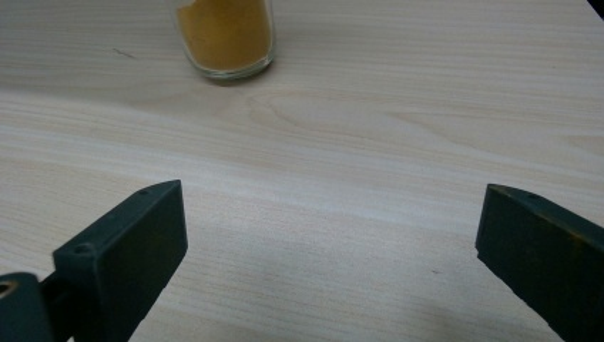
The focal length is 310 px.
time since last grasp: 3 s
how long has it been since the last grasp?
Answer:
3 seconds
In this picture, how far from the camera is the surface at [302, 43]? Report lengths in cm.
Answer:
26.3 centimetres
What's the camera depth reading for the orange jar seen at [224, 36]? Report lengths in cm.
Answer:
19.7 centimetres
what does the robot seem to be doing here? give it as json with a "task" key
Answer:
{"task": "possibly reaching toward a glass container to pick it up"}
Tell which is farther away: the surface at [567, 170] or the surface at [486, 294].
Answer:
the surface at [567, 170]
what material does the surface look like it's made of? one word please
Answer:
wood
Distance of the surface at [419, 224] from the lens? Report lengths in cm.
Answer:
15.4 centimetres
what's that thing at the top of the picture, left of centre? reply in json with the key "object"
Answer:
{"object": "clear glass container with orange-brown contents"}
